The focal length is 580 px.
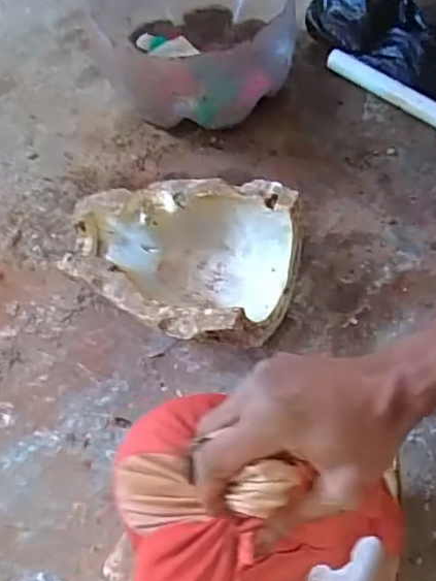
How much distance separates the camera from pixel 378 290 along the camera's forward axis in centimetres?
62.3

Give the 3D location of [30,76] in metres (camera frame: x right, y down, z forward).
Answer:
(-0.249, -0.286, 0.852)

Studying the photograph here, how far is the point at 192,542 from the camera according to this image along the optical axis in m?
0.343

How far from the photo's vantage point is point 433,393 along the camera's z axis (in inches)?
12.92

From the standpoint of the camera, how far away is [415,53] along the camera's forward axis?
730mm

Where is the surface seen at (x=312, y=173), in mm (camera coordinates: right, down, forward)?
(118, -138, 705)

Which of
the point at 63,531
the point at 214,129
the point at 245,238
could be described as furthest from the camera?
the point at 214,129

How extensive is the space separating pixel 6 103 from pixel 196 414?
598mm

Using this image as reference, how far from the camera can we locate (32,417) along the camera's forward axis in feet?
1.954

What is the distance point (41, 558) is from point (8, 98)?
59.0 centimetres

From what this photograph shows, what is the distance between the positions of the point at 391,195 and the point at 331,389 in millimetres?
418

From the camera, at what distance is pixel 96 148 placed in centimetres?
77.2

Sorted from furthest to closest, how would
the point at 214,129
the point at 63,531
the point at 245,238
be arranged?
1. the point at 214,129
2. the point at 245,238
3. the point at 63,531

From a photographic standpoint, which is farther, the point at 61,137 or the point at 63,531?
the point at 61,137

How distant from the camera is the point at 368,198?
68.4 cm

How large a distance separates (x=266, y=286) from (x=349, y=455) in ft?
1.025

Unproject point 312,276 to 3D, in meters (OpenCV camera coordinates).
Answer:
(0.108, -0.014, 0.642)

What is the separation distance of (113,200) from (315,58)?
358mm

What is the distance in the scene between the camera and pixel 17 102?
0.826 metres

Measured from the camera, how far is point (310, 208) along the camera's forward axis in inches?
26.75

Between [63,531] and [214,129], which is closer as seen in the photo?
[63,531]

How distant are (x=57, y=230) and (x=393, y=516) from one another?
497 millimetres
